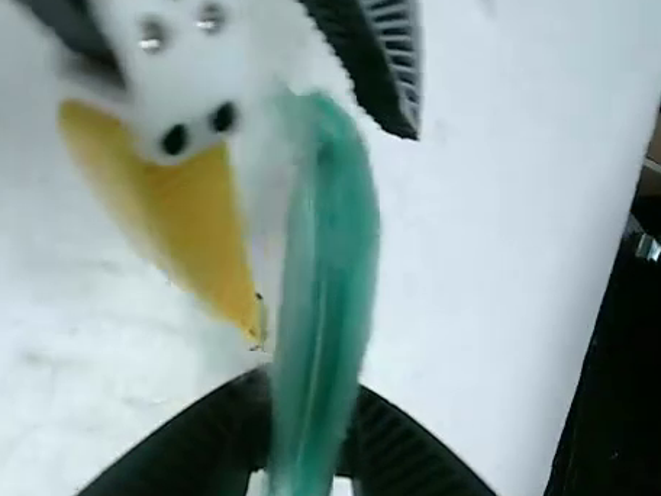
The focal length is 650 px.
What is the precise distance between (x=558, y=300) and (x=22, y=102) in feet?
1.275

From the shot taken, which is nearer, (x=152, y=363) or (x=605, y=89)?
(x=152, y=363)

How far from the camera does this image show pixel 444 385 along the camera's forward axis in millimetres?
438

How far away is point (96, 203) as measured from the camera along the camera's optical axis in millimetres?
292

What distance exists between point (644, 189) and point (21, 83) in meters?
1.471

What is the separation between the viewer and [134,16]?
11.3 cm

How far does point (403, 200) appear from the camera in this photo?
15.65 inches

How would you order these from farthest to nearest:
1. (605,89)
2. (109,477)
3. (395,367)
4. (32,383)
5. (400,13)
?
1. (605,89)
2. (395,367)
3. (32,383)
4. (400,13)
5. (109,477)

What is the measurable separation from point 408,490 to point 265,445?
0.121ft

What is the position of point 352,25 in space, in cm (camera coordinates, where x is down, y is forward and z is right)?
(-5.1, 15.4, 0.5)

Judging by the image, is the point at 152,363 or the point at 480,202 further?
the point at 480,202

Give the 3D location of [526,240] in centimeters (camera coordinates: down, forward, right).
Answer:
(-0.6, 46.7, 14.0)

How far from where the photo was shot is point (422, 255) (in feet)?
1.351

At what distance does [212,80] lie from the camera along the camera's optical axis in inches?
5.04

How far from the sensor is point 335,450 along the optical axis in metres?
0.123

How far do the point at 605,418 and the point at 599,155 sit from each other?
0.290 metres

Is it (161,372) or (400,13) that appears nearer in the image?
(400,13)

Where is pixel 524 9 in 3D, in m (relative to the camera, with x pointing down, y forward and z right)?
(-0.155, 0.438, 0.126)

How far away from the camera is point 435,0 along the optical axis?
394 millimetres

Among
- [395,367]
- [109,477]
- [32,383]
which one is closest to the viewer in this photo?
[109,477]

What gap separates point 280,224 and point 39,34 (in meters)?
0.140

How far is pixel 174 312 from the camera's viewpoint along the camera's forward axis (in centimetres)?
31.9

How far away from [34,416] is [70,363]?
0.028 m
